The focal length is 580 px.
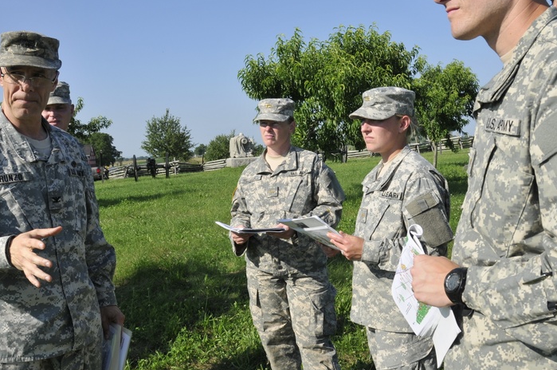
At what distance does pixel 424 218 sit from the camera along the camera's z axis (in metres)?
3.11

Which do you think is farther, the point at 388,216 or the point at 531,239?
the point at 388,216

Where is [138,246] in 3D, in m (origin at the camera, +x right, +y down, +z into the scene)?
(-2.12, 0.93, 8.81)

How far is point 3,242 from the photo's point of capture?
91.2 inches

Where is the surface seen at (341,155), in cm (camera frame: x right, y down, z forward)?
(138, -64, 1268)

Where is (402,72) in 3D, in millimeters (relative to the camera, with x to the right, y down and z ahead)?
(2706, -2454, 12552)

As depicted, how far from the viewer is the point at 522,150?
1.42 m

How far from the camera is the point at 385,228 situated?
10.8 feet

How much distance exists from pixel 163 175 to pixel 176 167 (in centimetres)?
379

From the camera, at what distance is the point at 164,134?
52.0 meters

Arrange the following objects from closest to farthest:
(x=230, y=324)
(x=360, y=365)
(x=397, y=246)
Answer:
(x=397, y=246)
(x=360, y=365)
(x=230, y=324)

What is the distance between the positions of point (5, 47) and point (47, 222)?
85 cm

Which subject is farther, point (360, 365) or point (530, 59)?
point (360, 365)

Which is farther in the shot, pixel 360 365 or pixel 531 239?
pixel 360 365

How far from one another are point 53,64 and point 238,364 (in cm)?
304

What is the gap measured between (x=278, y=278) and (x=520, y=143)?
9.32 feet

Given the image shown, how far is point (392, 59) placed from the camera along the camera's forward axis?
12.5 metres

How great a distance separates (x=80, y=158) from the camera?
3.03 meters

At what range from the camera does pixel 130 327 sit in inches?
220

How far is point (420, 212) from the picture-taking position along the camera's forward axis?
3.12m

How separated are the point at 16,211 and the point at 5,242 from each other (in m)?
0.29

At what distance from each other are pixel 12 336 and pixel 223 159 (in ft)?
142

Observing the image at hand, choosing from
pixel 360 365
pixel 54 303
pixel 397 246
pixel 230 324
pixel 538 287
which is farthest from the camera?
pixel 230 324
